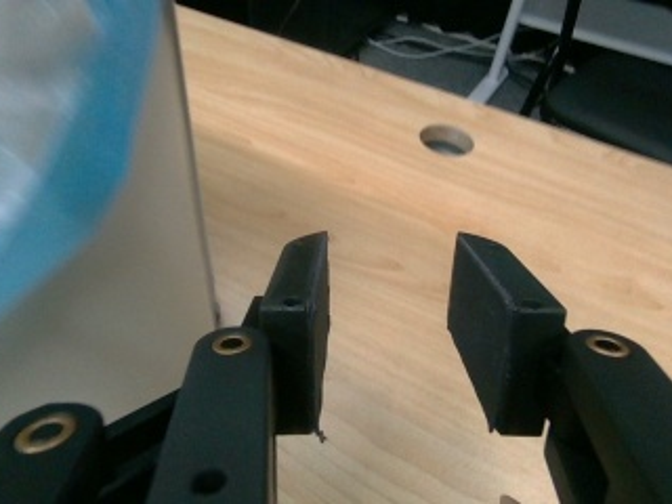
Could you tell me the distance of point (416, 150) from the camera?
0.402 meters

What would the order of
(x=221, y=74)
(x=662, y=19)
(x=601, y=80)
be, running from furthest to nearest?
1. (x=662, y=19)
2. (x=601, y=80)
3. (x=221, y=74)

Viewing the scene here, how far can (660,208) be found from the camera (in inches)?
14.59

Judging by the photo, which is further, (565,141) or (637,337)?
(565,141)

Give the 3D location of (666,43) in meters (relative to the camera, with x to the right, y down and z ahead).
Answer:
(1.111, -0.703, 1.500)

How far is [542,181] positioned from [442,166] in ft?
0.285

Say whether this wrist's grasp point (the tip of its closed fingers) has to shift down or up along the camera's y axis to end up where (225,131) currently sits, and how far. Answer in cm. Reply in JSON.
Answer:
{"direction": "up", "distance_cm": 11.4}

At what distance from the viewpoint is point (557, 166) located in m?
0.402

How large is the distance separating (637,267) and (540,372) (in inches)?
12.05

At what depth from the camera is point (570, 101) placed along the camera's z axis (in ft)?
2.782

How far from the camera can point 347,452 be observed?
222 mm

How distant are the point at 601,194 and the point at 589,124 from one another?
1.759ft

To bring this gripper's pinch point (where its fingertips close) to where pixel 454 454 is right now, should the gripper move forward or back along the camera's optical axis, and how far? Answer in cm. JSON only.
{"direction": "forward", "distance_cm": 11.2}

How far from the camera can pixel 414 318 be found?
0.279 meters

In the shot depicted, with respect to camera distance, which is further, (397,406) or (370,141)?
(370,141)

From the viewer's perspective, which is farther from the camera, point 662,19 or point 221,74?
point 662,19

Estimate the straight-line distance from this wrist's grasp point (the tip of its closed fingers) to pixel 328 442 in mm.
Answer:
142

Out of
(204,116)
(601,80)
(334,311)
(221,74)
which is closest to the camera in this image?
(334,311)

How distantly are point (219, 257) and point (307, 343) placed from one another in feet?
0.773

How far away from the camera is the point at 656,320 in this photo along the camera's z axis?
11.45 inches

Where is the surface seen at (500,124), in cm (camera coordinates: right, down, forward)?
(16.1, -12.4, 44.2)

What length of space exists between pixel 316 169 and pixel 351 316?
5.72 inches

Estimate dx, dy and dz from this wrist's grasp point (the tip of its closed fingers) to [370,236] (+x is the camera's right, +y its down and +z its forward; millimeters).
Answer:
(13, -20, 212)

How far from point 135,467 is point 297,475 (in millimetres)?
166

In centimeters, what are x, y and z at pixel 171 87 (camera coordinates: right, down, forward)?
(-5.7, -5.7, 15.7)

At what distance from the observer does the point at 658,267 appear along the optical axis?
0.324 m

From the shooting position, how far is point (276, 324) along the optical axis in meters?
0.076
